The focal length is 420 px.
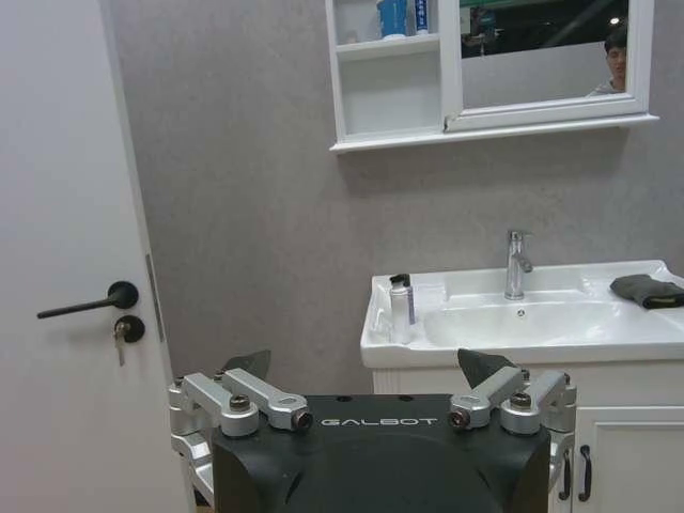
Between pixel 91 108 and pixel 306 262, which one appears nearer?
pixel 91 108

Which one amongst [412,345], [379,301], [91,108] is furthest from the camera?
[379,301]

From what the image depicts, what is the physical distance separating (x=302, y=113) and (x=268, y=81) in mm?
133

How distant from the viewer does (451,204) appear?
3.973 feet

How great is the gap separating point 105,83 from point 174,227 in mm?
676

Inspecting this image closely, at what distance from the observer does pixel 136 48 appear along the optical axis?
123.4 cm

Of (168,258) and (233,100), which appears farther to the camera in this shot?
(168,258)

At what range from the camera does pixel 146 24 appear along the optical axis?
1.21m

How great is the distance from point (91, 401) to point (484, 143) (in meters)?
1.12

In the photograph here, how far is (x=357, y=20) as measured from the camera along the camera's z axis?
3.718 ft

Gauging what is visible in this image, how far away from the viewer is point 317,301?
1.33m

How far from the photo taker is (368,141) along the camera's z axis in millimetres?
1098

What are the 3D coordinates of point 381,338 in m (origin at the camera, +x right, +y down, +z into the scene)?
(0.080, 0.165, 0.907)

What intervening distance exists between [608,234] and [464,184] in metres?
0.43

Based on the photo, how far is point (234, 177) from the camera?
1.28 meters

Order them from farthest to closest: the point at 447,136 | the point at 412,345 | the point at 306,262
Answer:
the point at 306,262 > the point at 447,136 > the point at 412,345

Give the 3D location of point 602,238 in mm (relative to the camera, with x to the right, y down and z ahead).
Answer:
(730, -64, 1182)

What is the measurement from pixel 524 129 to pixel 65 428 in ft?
3.94

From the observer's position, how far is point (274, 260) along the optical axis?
1.32m

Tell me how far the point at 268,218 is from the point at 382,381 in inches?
25.88

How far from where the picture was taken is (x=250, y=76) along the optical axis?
1.21m

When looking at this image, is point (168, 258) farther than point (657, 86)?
Yes

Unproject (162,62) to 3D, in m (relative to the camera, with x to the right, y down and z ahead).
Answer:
(-0.534, -0.588, 1.233)
